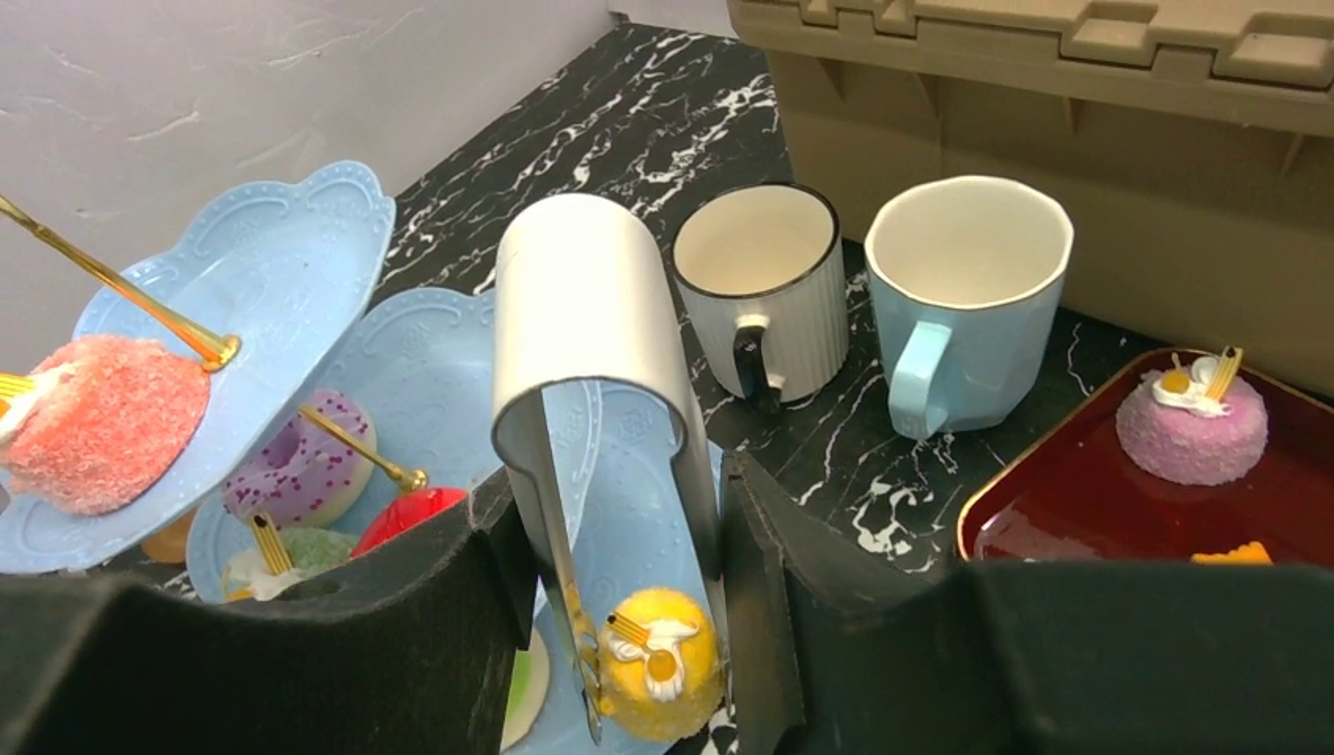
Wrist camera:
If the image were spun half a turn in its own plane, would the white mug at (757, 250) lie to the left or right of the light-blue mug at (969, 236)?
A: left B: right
B: right
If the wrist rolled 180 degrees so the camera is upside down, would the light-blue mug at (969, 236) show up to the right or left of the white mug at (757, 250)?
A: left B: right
A: left
